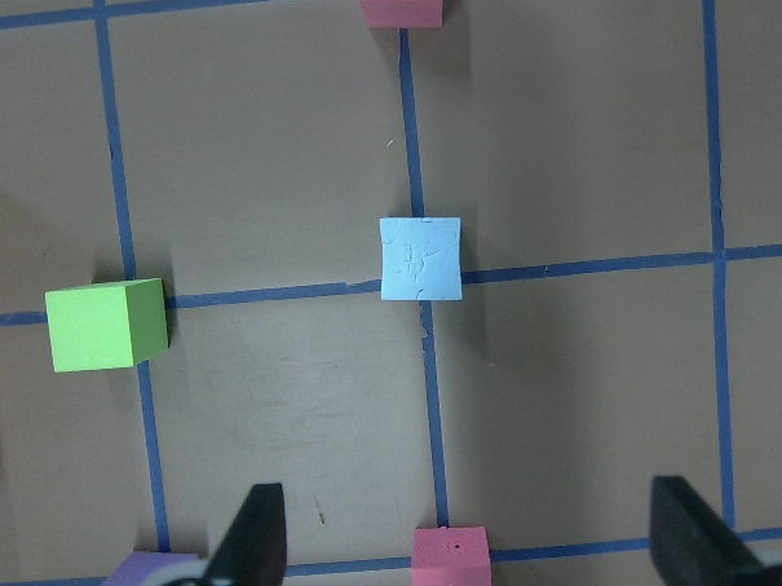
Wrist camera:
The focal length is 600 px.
Q1. Tell the distance of the fingers tips to the resting block at <105, 326>.
(A) 9 centimetres
(B) 37 centimetres
(C) 18 centimetres
(D) 5 centimetres
A1. B

